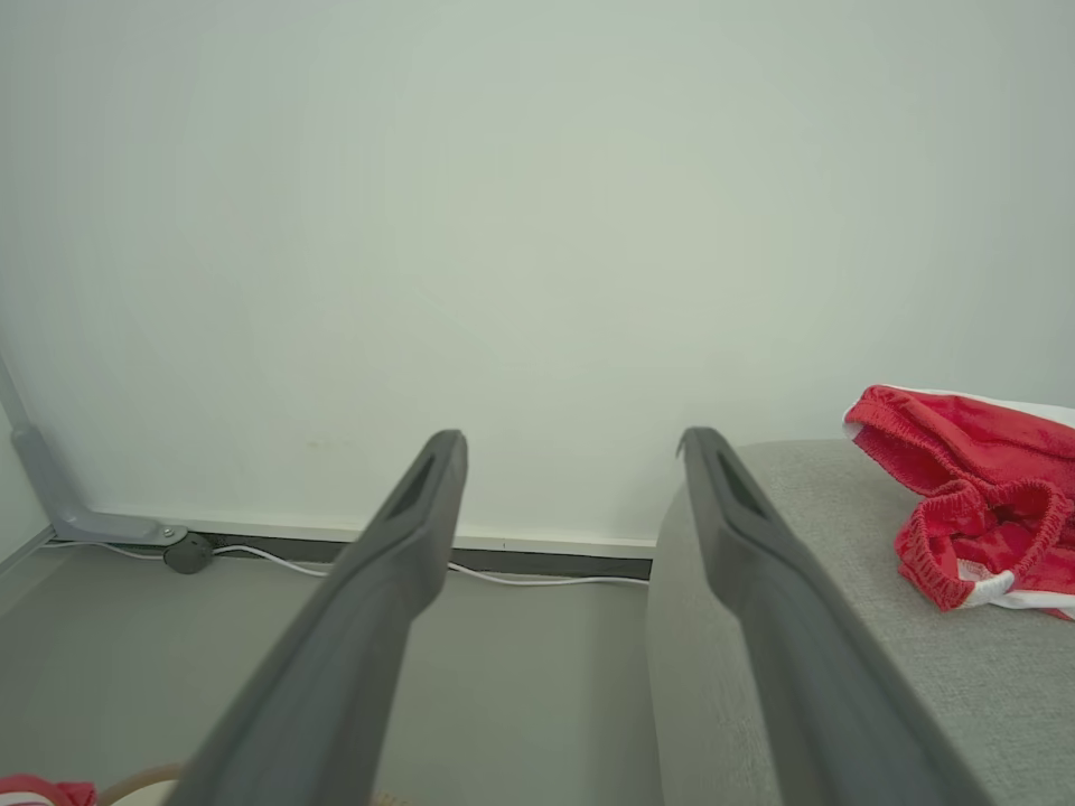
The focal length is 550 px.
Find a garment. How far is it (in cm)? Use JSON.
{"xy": [1048, 505], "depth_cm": 30.6}
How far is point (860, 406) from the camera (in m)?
0.388
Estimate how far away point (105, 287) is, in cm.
68.1
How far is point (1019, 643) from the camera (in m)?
0.290
